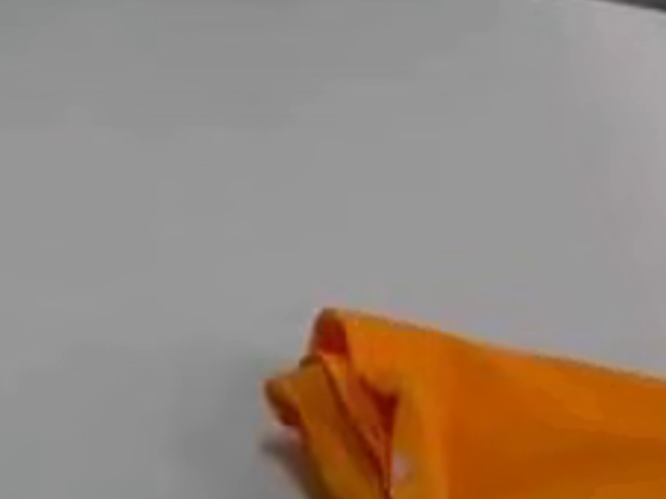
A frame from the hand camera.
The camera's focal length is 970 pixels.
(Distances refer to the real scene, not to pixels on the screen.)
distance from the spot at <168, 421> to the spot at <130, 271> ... 66 mm
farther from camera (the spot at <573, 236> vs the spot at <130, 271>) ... the spot at <573, 236>
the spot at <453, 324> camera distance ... 311 mm
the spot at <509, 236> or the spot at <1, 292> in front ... the spot at <1, 292>
